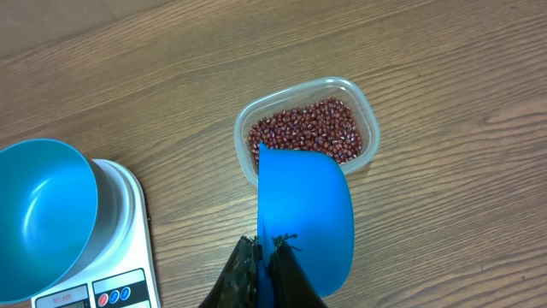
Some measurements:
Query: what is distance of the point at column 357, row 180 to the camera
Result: Looks like 36.5 cm.
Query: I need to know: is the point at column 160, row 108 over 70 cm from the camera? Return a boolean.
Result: False
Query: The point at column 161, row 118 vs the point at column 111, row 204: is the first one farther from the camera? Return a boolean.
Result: True
